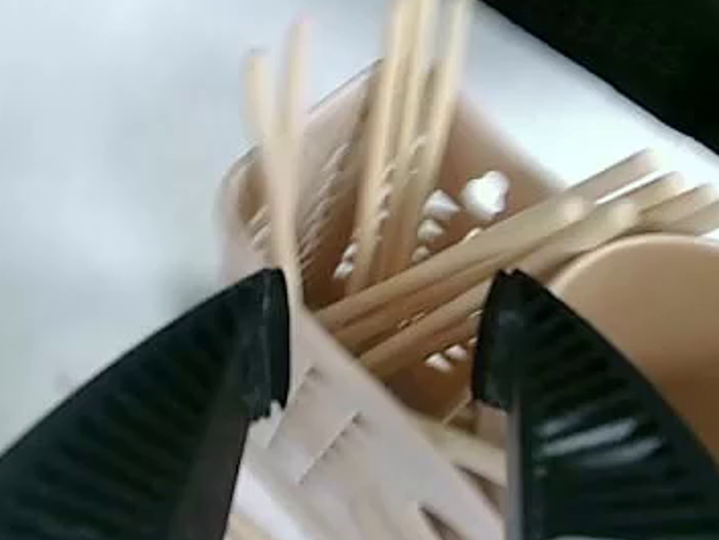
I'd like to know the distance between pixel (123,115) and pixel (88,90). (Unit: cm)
2.1 centimetres

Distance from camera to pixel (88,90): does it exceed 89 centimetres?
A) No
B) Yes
A

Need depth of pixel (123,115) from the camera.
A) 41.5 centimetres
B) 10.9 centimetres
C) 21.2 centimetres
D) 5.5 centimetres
A

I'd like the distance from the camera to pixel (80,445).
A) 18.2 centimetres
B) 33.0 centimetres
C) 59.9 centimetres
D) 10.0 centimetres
D

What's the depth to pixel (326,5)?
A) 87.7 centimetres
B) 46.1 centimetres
B

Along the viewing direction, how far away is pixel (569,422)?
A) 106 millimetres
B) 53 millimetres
A

